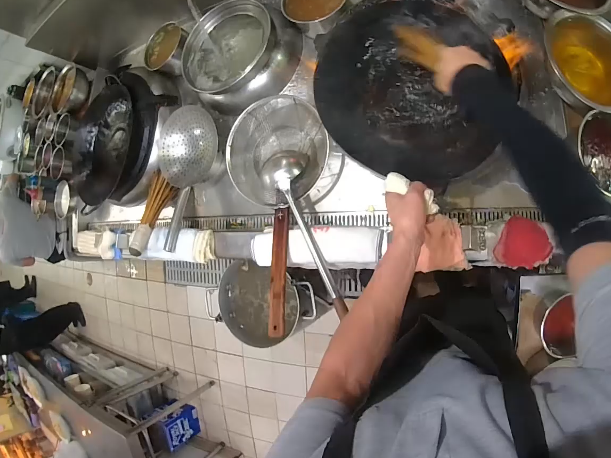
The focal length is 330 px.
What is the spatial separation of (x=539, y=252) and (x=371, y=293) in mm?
472

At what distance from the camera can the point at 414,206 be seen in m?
0.54

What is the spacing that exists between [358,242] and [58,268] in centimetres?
308.8

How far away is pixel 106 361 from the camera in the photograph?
1.97 m

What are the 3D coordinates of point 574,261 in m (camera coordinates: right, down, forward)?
(0.276, 0.035, 0.253)

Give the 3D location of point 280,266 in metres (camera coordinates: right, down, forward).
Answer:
(-0.059, 0.088, 0.769)

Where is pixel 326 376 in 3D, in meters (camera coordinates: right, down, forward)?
(0.025, 0.201, 0.416)

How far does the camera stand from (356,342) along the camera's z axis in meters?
0.44

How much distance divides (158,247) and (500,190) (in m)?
0.98

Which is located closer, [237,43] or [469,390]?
[469,390]

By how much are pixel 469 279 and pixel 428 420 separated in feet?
3.95

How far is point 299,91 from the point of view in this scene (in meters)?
0.88

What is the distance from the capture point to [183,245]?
35.39 inches

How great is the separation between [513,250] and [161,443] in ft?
6.51

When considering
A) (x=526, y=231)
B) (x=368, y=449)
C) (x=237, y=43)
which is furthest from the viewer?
(x=237, y=43)

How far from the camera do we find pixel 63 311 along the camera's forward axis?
2462mm

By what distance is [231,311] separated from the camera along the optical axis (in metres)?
1.13

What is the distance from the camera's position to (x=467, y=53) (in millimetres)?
442

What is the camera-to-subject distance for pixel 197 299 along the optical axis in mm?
1846

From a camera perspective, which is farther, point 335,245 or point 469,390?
point 335,245

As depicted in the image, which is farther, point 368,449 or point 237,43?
point 237,43

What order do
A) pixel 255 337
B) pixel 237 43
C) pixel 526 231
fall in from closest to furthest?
pixel 526 231 < pixel 237 43 < pixel 255 337

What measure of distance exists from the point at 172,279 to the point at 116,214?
82.6 centimetres
